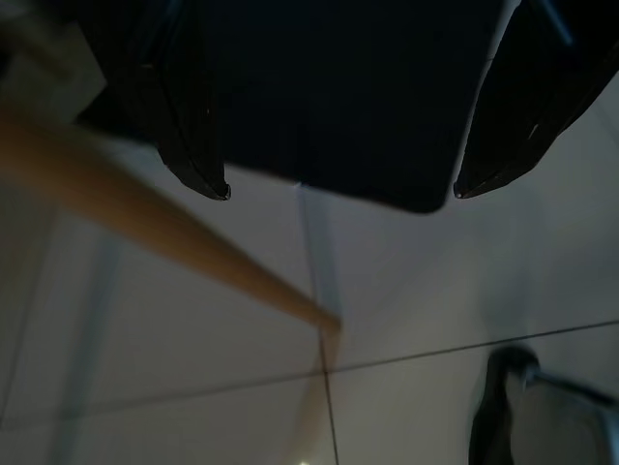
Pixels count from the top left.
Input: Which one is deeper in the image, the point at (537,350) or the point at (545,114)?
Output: point at (537,350)
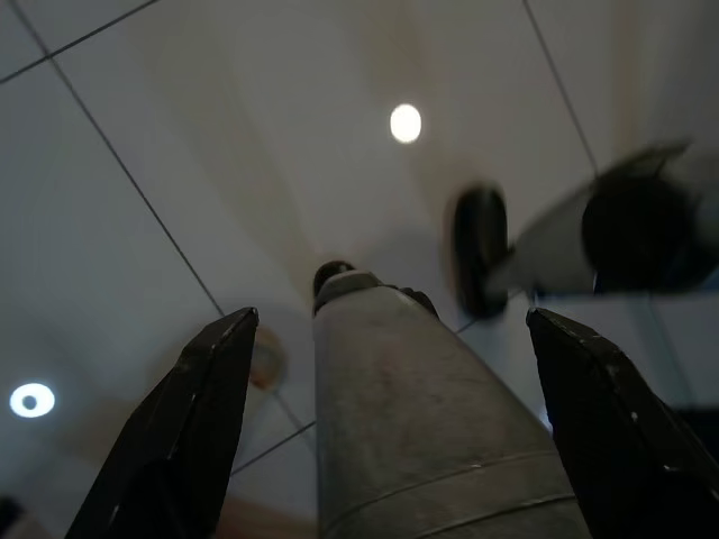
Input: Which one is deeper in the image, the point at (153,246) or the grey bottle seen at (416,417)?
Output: point at (153,246)
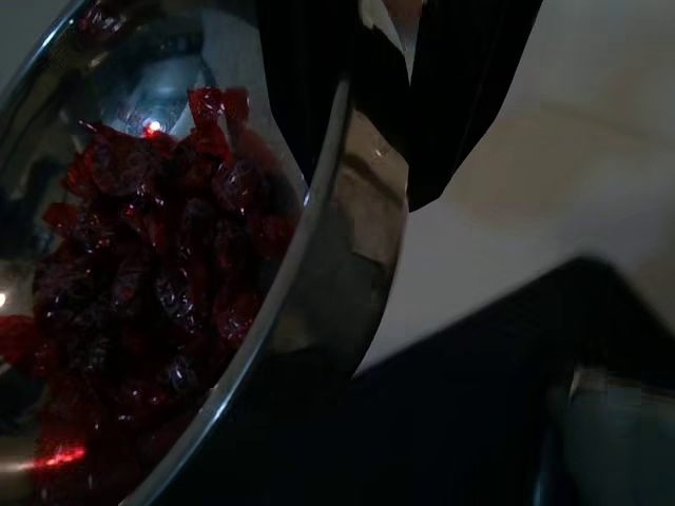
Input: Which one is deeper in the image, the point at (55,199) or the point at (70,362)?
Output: point at (55,199)
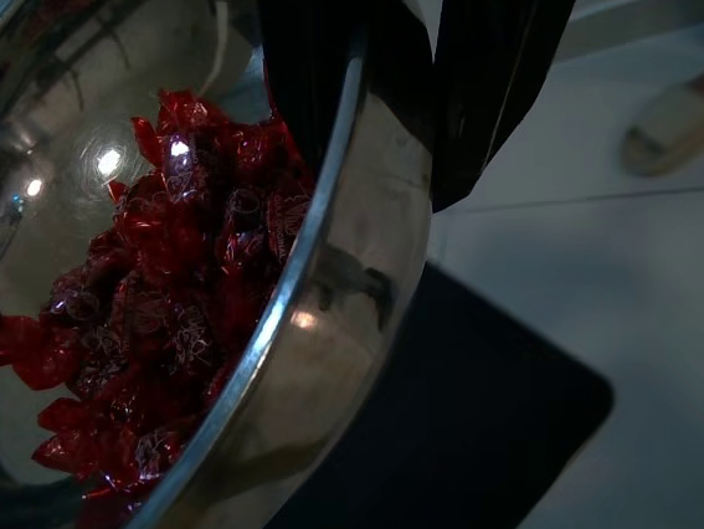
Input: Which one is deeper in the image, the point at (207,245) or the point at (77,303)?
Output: point at (77,303)
